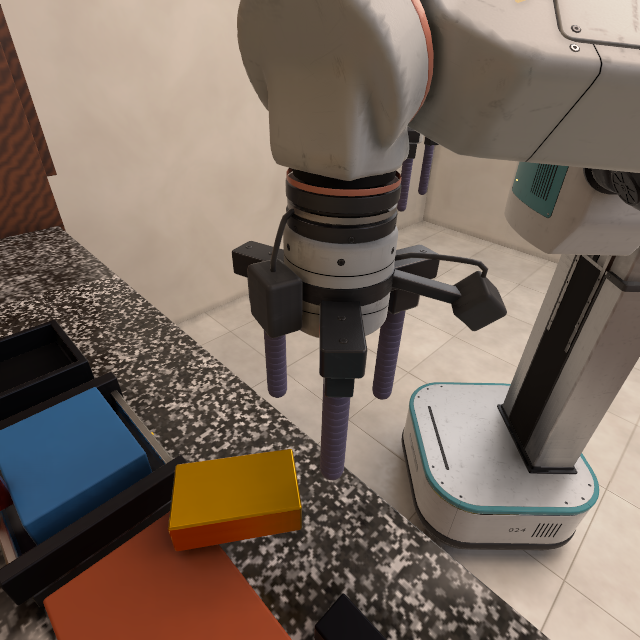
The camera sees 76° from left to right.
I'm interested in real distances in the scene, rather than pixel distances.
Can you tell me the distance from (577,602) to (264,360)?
1.417 m

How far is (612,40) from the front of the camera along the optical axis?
16.0 cm

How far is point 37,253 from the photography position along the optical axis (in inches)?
30.53

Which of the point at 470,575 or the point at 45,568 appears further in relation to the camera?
the point at 470,575

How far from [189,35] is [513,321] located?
6.889 feet

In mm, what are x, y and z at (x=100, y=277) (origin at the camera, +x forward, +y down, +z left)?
(704, -74, 382)

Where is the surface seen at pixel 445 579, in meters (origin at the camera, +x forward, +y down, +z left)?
(0.317, 0.203, -0.098)

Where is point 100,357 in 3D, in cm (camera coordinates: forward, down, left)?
(52.8, 4.9, 28.6)

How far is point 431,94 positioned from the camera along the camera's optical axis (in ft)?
0.619

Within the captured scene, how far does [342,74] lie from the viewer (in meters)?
0.163

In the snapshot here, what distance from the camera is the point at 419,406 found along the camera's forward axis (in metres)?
1.378

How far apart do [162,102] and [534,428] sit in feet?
5.990

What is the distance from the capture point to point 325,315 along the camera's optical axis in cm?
21.6

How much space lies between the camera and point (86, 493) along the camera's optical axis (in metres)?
0.311

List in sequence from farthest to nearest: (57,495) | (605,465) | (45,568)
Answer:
1. (605,465)
2. (57,495)
3. (45,568)

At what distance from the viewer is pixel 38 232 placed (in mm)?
858

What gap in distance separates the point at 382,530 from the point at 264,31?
359 millimetres

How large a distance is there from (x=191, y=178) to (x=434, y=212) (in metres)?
2.252

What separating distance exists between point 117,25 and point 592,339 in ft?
5.999

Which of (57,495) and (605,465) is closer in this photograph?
(57,495)

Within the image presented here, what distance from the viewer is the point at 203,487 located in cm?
27.6

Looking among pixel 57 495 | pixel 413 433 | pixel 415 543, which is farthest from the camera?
pixel 413 433

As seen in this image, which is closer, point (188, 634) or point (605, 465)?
point (188, 634)
